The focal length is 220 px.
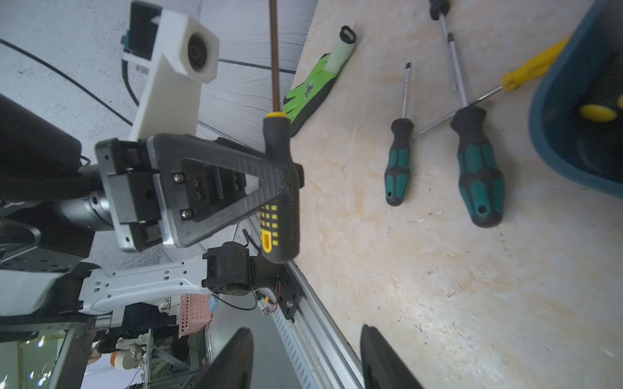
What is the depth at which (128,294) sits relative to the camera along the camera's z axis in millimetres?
408

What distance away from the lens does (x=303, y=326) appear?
1.283 ft

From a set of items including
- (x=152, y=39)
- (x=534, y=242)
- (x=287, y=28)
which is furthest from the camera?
(x=287, y=28)

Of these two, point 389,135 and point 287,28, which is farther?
point 287,28

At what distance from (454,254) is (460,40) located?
0.221m

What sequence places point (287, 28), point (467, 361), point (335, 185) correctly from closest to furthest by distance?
point (467, 361), point (335, 185), point (287, 28)

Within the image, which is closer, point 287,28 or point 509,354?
point 509,354

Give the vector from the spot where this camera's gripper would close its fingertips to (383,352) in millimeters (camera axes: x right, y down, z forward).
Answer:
(26, -4, -19)

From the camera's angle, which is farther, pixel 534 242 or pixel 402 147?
pixel 402 147

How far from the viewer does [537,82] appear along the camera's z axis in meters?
0.188

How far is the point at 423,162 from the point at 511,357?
184 millimetres

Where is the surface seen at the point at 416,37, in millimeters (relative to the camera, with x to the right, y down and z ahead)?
(144, -209, 288)

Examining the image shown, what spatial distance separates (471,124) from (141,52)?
0.871 ft

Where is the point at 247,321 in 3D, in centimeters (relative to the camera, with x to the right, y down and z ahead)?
(-15.9, 28.3, 57.7)

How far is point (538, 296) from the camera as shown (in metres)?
0.171

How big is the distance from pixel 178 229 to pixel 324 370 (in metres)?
0.317

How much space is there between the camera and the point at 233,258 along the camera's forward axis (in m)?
0.384

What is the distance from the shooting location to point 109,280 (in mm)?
423

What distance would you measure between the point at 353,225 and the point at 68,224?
0.302 meters

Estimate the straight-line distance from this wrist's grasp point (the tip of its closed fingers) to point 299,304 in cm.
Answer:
33.4

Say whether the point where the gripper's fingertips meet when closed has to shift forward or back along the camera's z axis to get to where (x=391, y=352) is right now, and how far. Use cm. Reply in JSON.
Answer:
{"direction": "back", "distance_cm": 1.9}

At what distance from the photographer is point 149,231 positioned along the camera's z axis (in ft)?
0.441

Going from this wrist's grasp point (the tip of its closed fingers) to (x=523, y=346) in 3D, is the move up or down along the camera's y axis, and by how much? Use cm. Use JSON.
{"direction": "down", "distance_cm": 5.3}

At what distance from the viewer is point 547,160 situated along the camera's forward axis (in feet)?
0.431

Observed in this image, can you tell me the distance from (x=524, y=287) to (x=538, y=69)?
16.6 cm

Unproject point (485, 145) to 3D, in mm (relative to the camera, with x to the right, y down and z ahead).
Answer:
(158, -50, 193)

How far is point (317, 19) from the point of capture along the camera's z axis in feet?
1.592
